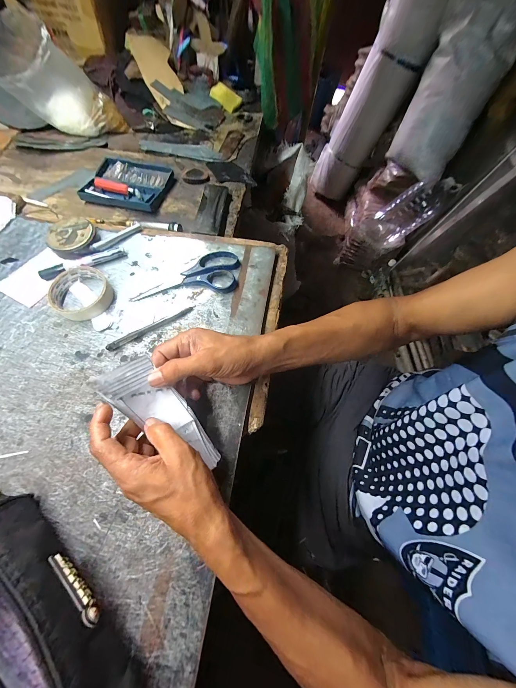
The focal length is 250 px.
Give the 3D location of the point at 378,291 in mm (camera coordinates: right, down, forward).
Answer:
(705, -306, 1477)

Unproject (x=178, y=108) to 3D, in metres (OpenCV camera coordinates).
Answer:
(-0.218, -0.643, 0.691)

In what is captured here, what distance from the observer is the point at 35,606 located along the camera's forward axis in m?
0.202

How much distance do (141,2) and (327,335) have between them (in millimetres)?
1172

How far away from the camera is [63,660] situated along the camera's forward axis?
0.624ft

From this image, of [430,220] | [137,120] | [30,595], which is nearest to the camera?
[30,595]

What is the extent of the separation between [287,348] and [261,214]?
68.2 centimetres

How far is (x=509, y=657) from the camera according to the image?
6.19 inches

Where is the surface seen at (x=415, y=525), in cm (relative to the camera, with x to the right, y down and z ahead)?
(16.9, 19.5, 27.2)

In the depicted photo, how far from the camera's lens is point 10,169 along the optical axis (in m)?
0.557

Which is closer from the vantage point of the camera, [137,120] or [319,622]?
[319,622]

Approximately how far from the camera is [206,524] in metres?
0.210

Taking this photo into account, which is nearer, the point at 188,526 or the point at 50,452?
the point at 188,526

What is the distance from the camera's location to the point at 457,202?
1.222 m

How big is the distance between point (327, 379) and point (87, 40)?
115.8 centimetres

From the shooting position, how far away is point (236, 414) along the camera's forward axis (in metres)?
0.325

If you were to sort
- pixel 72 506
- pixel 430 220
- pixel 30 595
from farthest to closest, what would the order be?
pixel 430 220 → pixel 72 506 → pixel 30 595

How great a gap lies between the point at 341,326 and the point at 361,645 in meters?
0.317

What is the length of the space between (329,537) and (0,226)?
0.815m

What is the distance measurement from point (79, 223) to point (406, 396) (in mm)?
619

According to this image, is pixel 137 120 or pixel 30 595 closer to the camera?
pixel 30 595

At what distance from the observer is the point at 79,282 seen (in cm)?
41.0

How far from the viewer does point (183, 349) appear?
0.932 feet
